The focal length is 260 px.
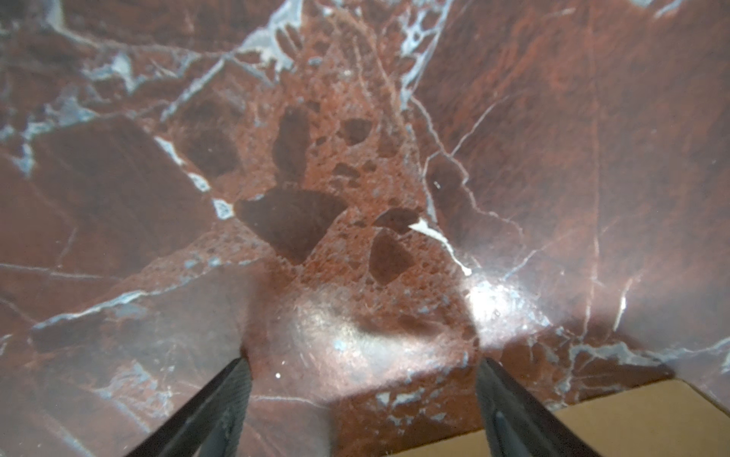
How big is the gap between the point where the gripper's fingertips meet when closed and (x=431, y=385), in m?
0.03

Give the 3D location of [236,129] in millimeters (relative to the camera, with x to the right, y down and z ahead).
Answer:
(-36, -26, 72)

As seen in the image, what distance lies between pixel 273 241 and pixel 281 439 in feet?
0.28

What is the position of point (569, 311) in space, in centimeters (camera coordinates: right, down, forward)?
(7.5, 2.9, 9.3)

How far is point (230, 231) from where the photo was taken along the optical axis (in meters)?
0.08

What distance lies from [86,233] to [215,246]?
0.128 ft

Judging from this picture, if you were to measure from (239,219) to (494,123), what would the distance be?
80 millimetres

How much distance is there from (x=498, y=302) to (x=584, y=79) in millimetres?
68

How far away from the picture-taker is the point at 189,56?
6.6cm

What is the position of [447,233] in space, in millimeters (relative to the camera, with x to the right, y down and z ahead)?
(27, 2, 83)

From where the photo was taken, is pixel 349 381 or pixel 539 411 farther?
pixel 349 381

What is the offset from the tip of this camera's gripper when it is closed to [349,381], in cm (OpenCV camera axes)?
(-0.5, 0.5, 0.6)

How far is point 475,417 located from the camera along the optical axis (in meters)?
0.11

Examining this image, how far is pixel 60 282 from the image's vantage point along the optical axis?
8.4cm

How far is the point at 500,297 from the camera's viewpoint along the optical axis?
0.09 m

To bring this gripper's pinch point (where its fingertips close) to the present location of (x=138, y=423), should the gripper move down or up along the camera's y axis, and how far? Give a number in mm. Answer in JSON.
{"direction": "down", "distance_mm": 23}

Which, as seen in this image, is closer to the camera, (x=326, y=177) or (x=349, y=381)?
(x=326, y=177)

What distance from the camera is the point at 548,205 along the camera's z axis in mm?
81

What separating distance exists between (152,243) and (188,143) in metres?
0.03

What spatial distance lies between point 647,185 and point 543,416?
0.240 ft

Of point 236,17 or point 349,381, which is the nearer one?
point 236,17

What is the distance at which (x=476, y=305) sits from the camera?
91 millimetres

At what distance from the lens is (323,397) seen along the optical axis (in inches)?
4.02

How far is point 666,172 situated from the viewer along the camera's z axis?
0.260 feet

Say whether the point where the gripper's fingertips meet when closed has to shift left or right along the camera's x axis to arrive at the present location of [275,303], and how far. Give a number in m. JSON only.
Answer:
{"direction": "left", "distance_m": 0.030}
